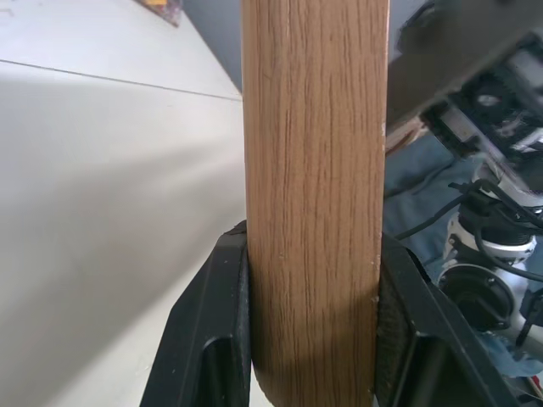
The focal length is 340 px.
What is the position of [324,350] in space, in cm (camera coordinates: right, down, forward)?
(1.1, 3.1, 7.0)

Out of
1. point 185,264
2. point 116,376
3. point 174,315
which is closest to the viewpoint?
point 174,315

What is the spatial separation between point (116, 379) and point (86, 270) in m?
0.061

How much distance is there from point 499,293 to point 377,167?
0.279 meters

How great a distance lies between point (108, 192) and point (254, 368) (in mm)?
198

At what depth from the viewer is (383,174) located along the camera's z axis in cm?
6.9

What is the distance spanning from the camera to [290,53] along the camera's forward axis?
2.56 inches

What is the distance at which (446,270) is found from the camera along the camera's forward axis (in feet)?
0.979

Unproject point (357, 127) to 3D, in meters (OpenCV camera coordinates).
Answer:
(0.017, -0.015, 0.067)

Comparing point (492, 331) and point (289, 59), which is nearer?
point (289, 59)

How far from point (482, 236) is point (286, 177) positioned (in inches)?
10.53

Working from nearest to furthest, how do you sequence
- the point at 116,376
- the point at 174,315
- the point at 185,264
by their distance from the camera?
the point at 174,315 < the point at 116,376 < the point at 185,264

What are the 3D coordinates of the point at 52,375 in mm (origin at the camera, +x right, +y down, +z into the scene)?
(-98, 77, 148)

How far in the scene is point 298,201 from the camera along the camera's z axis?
67 millimetres

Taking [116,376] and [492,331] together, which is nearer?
[116,376]

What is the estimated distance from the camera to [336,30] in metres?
0.064

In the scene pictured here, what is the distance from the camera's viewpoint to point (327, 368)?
2.75 inches

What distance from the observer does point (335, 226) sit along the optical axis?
67 millimetres

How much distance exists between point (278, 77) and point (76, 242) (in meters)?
0.177

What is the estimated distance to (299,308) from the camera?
0.068 metres

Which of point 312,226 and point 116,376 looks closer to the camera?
point 312,226

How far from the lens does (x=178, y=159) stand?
334 millimetres
